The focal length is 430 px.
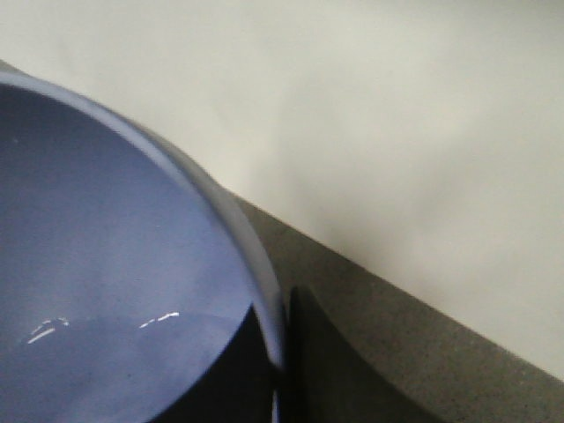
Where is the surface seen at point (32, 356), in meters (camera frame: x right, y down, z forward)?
(-0.086, 0.053, 0.148)

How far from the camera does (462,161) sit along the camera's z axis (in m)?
0.291

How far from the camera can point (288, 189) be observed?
0.429 meters

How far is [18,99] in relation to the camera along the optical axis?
111mm

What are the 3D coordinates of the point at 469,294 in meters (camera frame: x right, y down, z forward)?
(0.149, 0.075, 0.352)

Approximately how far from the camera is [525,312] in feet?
1.064

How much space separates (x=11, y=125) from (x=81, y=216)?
3.6 cm

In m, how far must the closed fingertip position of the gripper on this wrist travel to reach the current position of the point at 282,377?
0.032

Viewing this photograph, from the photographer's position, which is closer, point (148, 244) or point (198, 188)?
point (198, 188)

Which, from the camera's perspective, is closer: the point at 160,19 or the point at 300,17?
the point at 300,17

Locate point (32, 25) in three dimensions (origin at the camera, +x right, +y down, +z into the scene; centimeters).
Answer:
(-34.1, -23.8, 58.5)

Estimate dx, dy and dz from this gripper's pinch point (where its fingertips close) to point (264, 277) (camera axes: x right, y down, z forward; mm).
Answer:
(-5, -15, -21)

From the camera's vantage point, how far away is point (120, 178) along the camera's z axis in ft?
0.433

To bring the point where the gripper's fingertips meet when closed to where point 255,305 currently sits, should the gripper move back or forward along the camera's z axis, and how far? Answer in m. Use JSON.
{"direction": "back", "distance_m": 0.023}

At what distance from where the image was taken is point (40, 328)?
14.9cm

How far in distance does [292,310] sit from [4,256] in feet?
0.344

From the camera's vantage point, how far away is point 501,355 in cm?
34.7

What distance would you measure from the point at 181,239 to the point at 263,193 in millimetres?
325

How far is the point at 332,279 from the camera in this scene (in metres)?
0.408

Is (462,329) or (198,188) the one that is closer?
(198,188)

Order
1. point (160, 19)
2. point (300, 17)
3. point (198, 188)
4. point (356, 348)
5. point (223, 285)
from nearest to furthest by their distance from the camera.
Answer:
point (198, 188) < point (223, 285) < point (300, 17) < point (356, 348) < point (160, 19)

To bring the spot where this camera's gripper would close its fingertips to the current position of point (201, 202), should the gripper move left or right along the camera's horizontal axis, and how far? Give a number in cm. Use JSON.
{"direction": "left", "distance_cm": 1.8}

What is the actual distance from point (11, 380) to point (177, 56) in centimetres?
34.1

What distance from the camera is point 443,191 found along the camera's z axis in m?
0.313

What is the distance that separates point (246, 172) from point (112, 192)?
325 mm

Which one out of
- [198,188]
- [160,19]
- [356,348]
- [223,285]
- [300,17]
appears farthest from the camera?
[160,19]
